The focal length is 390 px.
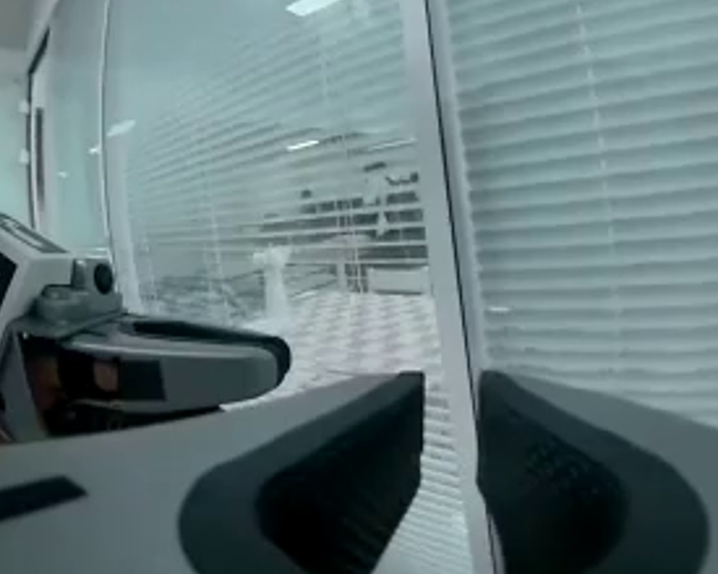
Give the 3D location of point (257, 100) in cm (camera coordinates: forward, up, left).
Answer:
(58.8, 28.9, 17.4)

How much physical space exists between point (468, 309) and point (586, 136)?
0.754 ft

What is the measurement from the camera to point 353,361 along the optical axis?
0.590 metres

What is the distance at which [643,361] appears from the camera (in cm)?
34.0

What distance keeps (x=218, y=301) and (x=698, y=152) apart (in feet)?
2.630

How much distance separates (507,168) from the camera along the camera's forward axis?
375 mm

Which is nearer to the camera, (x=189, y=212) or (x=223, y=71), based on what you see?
(x=223, y=71)

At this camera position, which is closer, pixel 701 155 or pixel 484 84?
pixel 701 155

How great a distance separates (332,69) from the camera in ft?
1.568

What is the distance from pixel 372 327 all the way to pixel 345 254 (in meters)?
0.105

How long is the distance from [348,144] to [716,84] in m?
0.426

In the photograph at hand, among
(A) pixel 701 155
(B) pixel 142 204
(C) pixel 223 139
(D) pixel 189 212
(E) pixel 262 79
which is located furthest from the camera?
(B) pixel 142 204

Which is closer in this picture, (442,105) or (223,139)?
(442,105)

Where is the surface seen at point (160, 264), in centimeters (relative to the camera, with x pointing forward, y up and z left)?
(93.4, 3.7, 47.2)

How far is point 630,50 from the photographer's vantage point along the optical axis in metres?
0.260

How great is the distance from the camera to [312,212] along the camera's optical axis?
0.566m

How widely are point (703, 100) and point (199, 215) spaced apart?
2.673 ft

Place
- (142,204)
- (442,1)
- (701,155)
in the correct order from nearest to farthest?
(701,155), (442,1), (142,204)

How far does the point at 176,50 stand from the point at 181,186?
28.7 centimetres

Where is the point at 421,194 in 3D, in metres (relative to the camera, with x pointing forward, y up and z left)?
(0.439, 0.105, -0.070)

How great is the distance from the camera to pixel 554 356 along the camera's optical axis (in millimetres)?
401

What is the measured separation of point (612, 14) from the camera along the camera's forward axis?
0.257 metres

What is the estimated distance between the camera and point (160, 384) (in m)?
0.180
